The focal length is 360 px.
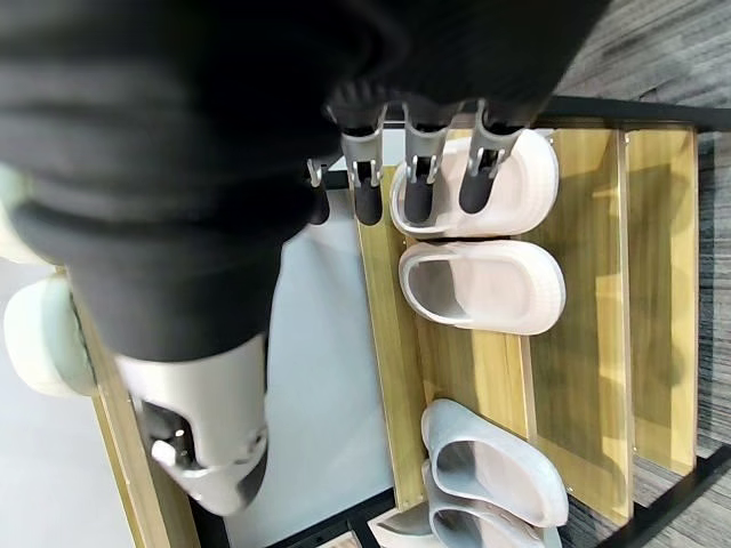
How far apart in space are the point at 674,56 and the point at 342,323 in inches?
25.65

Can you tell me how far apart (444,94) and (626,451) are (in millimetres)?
568

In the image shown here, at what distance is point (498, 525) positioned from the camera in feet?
1.395

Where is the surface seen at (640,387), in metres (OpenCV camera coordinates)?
(0.474, 0.155, 0.578)

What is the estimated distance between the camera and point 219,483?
0.069m

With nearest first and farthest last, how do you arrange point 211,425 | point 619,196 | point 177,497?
point 211,425 → point 177,497 → point 619,196

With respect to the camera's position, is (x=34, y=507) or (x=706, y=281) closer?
(x=34, y=507)

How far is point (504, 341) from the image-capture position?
0.394 m

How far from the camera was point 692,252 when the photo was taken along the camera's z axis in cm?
49.8

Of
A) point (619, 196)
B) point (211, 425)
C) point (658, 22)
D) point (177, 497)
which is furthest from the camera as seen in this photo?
point (658, 22)

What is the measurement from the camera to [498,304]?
35.8 cm

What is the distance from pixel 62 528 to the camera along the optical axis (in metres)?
0.449

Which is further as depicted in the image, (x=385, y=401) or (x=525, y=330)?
(x=385, y=401)

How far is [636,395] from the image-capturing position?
0.585 metres

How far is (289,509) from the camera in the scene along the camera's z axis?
55.4 cm

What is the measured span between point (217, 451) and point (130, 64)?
6.0cm

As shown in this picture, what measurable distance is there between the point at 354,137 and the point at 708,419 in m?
0.801

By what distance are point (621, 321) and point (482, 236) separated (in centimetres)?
22.3

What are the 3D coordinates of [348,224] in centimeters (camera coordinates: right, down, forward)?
(0.1, -10.2, 53.4)

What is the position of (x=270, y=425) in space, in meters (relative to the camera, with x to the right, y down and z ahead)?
(-0.117, 0.199, 0.533)

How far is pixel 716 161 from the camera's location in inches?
20.37

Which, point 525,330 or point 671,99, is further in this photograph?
point 671,99

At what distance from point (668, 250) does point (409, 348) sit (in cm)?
40.3
